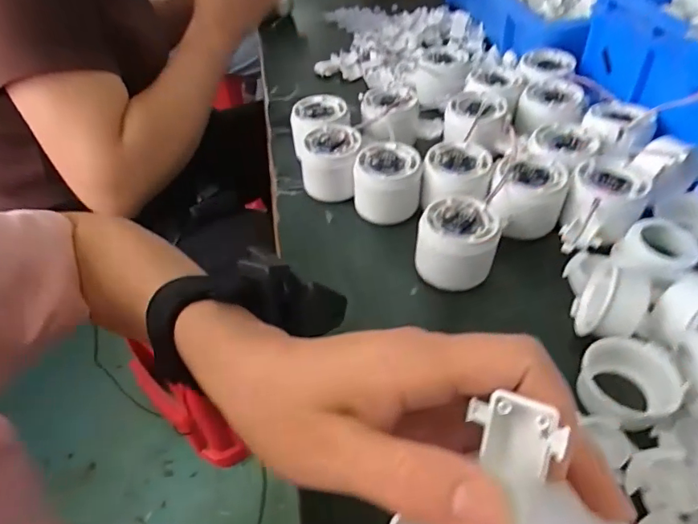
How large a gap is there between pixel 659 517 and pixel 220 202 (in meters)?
0.568

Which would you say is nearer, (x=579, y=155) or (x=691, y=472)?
(x=691, y=472)

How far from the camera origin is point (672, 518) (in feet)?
0.823

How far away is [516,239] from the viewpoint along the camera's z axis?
410 mm

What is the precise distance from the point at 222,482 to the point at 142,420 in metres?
0.216

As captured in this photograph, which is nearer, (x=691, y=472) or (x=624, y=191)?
(x=691, y=472)

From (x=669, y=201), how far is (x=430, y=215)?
0.671 ft

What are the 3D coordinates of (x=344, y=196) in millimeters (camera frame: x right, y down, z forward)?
(-5, -60, 450)

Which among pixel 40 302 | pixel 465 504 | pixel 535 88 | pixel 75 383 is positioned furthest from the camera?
pixel 75 383

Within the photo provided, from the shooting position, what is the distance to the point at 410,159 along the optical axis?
0.415 metres

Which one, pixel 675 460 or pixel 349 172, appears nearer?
pixel 675 460

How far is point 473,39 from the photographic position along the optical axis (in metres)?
0.644

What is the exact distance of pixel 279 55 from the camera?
0.779m

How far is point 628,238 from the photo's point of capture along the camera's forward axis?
1.236 ft

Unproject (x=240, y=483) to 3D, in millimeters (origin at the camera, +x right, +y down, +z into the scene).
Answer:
(-231, 469, 1002)

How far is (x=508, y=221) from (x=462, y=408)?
0.268 m

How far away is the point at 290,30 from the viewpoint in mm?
750

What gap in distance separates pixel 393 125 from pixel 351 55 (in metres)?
0.212

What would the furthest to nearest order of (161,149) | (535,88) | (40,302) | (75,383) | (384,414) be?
(75,383) → (161,149) → (535,88) → (40,302) → (384,414)

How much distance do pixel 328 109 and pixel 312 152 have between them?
8.1cm

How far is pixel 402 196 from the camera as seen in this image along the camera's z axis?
0.409m

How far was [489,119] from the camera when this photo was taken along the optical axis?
454mm

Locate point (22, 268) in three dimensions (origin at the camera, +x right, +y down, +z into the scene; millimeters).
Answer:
(-181, 4, 260)
